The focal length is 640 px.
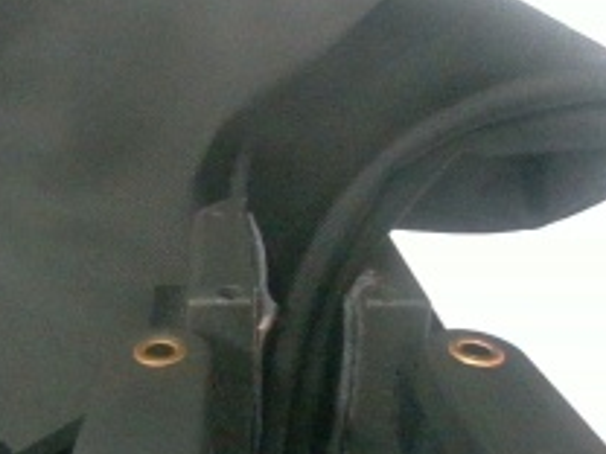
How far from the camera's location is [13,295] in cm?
13.2

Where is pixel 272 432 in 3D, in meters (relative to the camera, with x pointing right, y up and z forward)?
(-0.004, -0.027, 0.084)

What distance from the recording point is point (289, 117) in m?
0.105

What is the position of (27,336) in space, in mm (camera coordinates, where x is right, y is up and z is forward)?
(-59, -24, 130)

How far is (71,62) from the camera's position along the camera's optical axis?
132mm

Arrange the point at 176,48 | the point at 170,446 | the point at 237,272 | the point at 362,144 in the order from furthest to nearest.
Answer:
1. the point at 176,48
2. the point at 362,144
3. the point at 237,272
4. the point at 170,446

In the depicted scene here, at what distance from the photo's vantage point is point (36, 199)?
13.3cm

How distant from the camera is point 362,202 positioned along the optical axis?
9.1 cm

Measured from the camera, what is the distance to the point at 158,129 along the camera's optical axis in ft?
0.403

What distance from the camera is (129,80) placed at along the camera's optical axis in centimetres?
12.7

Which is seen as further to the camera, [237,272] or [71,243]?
[71,243]

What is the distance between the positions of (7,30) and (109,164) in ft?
0.141

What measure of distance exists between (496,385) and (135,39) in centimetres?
9.8

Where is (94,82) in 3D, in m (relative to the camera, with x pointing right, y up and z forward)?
(-0.044, 0.031, 0.130)

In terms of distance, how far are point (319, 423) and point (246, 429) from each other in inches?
0.55

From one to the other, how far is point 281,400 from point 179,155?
55 mm

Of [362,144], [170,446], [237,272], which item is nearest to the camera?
[170,446]

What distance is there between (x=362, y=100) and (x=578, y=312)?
9.9cm

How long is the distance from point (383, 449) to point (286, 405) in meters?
0.013

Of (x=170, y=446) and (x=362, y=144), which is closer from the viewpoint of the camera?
(x=170, y=446)

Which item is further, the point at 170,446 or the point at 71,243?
the point at 71,243

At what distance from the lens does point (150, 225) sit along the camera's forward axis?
123 mm

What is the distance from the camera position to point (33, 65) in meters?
0.135
